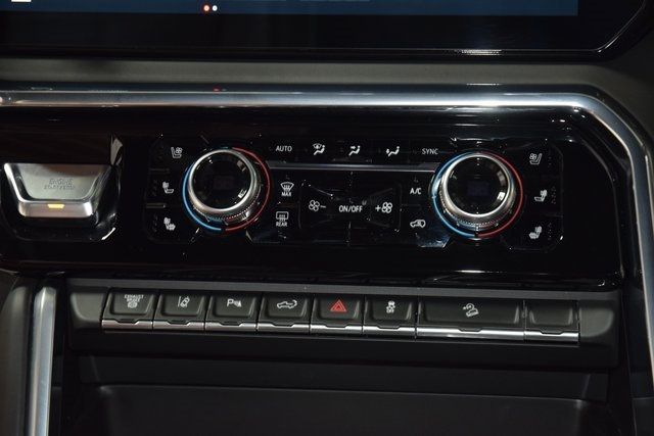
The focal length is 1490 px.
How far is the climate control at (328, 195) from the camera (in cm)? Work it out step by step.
Edges: (145, 193), (562, 198)
True span ≈ 18.6 cm
Apparent span = sqrt((562 - 145)^2 + (198 - 193)^2) = 417 px
Distance from the camera = focal length * true span / apparent span = 1490 * 18.6 / 417 = 66.5 cm
